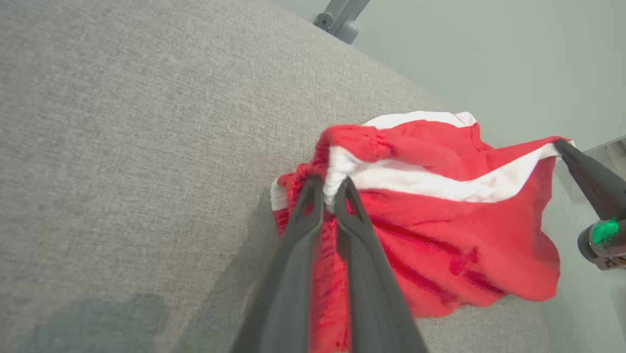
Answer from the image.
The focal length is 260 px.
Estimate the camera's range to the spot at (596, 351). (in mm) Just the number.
290
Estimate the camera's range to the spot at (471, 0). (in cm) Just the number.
48.4
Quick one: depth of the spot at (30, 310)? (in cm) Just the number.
9.3
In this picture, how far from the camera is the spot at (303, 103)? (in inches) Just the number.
7.8
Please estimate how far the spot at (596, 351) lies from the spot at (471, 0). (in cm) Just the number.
58.9
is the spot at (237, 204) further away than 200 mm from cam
No
